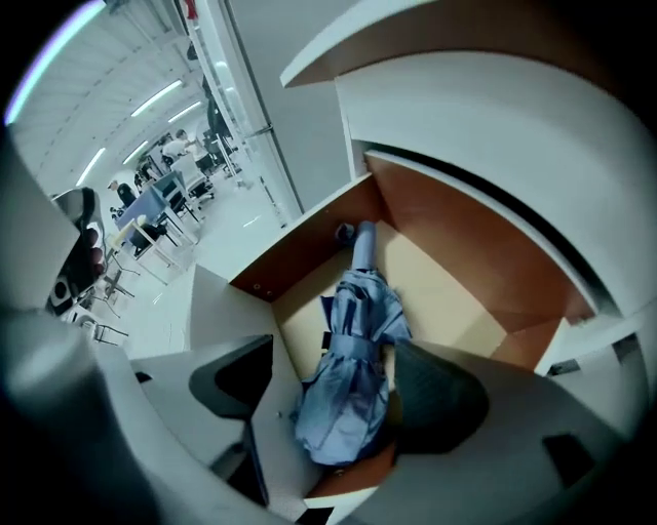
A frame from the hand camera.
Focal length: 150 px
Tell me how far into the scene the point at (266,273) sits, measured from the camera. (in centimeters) 23.1 cm
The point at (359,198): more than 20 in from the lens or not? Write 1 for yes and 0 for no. 0
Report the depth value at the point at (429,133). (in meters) 0.084 m
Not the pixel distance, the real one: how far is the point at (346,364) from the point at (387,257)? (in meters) 0.174 m
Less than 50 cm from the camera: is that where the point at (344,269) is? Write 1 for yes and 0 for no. 1
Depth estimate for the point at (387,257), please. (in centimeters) 24.9 cm
